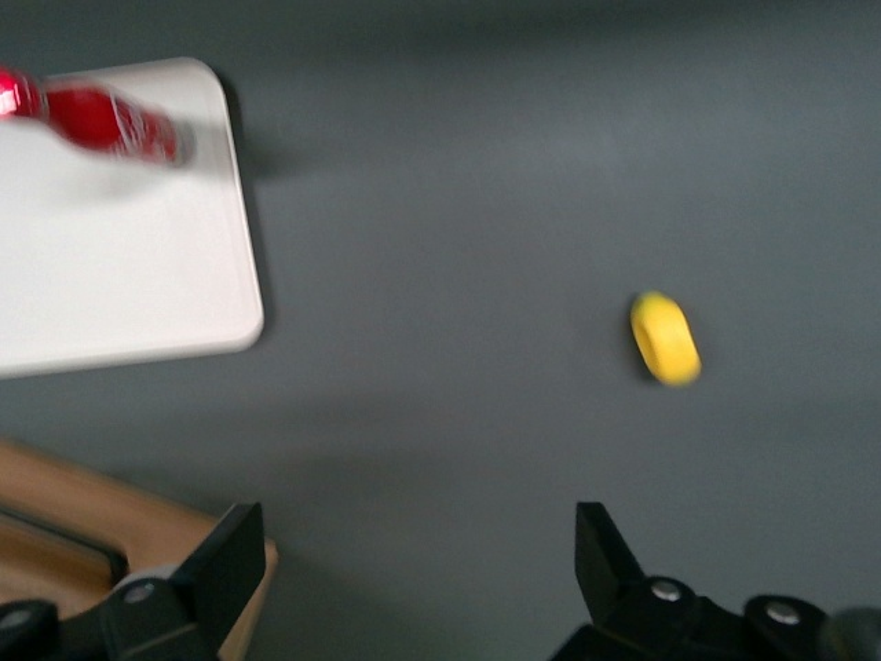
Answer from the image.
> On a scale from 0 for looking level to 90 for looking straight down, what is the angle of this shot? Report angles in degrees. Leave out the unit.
80
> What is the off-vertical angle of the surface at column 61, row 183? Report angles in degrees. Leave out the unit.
90
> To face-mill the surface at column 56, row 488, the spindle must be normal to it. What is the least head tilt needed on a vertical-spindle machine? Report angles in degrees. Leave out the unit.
87
